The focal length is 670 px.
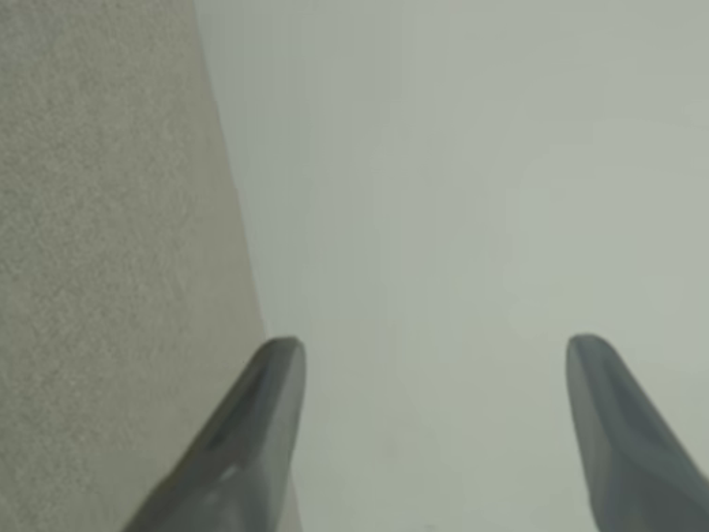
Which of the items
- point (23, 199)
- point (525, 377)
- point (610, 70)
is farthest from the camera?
point (525, 377)

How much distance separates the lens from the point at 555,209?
610 millimetres

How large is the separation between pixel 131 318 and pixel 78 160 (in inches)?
2.48

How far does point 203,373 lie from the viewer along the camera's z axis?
32.7 cm

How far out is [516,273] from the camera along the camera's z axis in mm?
650

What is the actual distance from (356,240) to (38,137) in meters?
0.452

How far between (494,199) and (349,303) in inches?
7.40

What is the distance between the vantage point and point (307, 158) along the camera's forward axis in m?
0.625

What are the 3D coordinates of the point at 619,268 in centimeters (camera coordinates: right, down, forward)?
(25.9, 0.1, 62.8)

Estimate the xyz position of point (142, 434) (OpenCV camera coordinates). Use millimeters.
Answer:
(-83, 66, 271)

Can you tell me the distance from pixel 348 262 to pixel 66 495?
462mm

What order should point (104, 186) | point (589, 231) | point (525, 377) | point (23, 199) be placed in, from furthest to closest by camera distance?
point (525, 377) → point (589, 231) → point (104, 186) → point (23, 199)

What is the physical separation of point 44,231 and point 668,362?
63.2 cm

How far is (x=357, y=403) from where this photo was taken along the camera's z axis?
2.514 feet

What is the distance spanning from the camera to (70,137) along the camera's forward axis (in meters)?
0.234

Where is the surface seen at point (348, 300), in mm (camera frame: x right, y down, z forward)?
(-7, 36, 697)

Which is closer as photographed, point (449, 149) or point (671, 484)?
point (671, 484)

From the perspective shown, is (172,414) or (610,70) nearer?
(172,414)

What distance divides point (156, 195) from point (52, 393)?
9.7cm

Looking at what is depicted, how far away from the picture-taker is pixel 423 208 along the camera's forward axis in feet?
2.068

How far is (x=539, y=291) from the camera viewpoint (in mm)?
657

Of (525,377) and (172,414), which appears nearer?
(172,414)

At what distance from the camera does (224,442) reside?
8.8 cm
